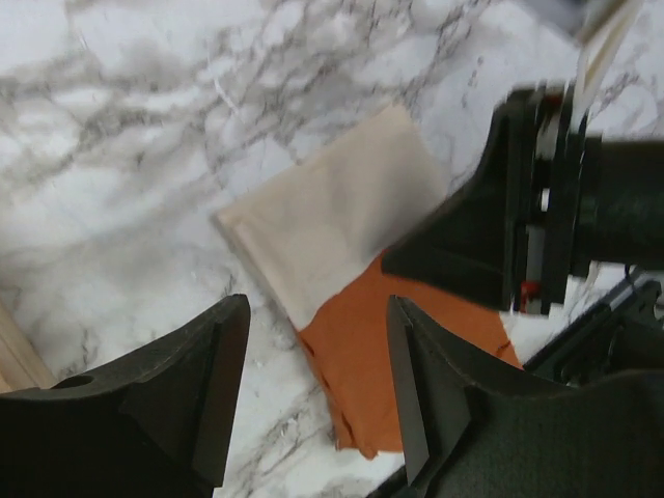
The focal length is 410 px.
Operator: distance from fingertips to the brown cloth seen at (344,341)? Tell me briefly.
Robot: About 13.9 cm straight-line.
